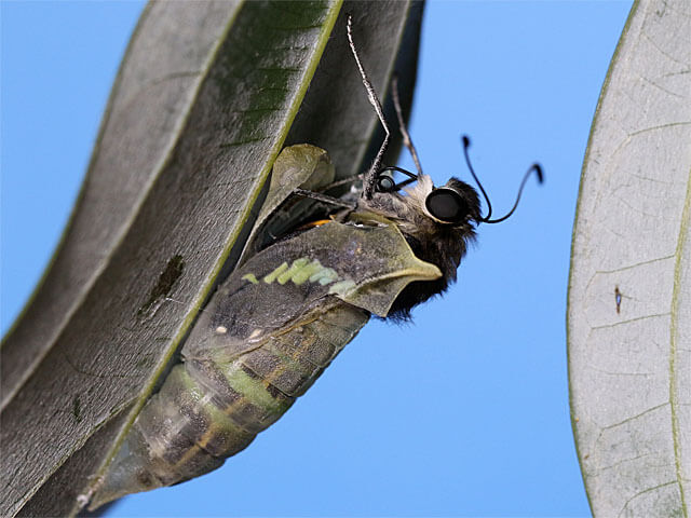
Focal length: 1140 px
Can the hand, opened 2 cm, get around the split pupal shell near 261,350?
yes
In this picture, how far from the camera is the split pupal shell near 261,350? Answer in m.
0.077 m.
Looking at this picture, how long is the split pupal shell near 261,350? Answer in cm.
I make the split pupal shell near 261,350 about 2.8 cm.
